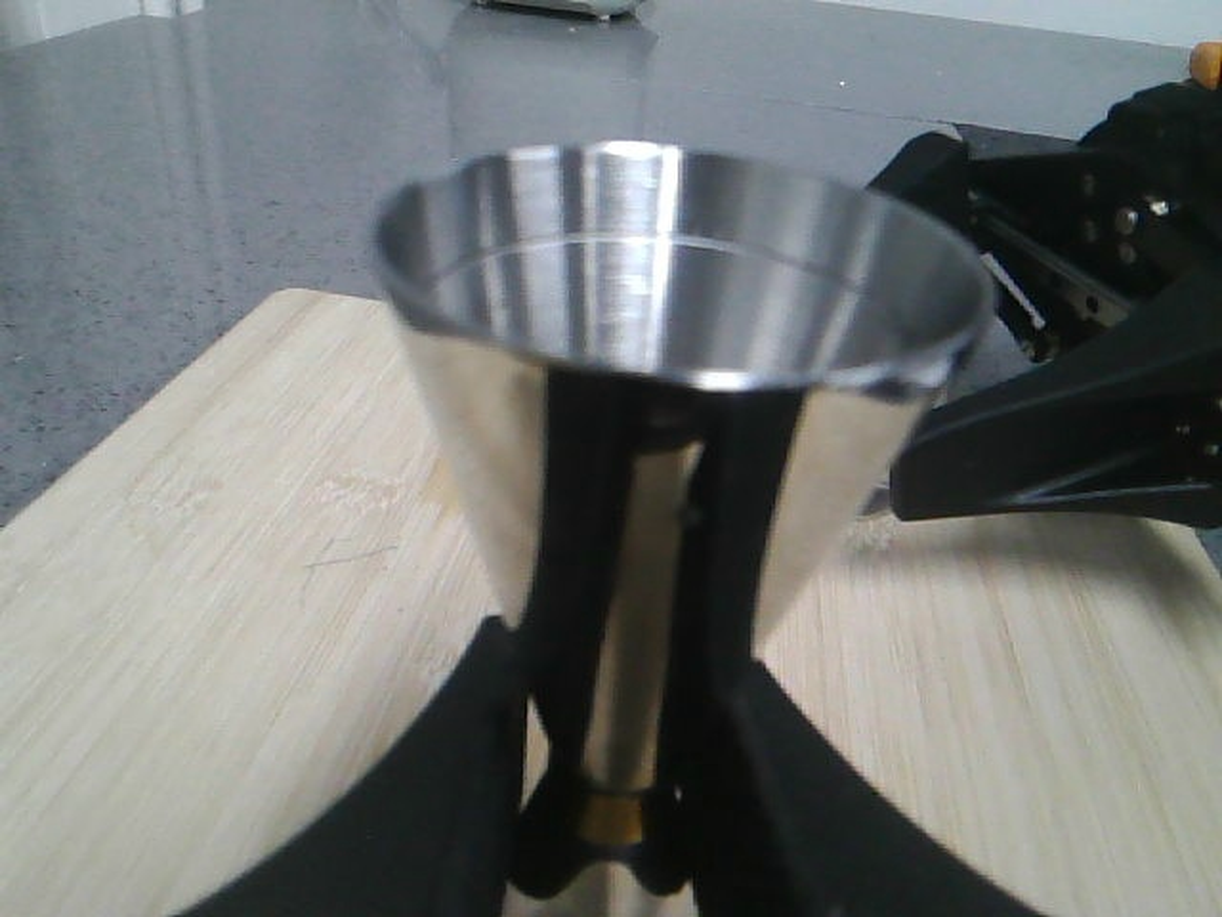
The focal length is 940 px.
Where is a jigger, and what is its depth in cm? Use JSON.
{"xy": [680, 352], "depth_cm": 8.9}
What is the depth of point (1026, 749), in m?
0.181
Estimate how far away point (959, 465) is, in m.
0.192
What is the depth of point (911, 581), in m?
0.220
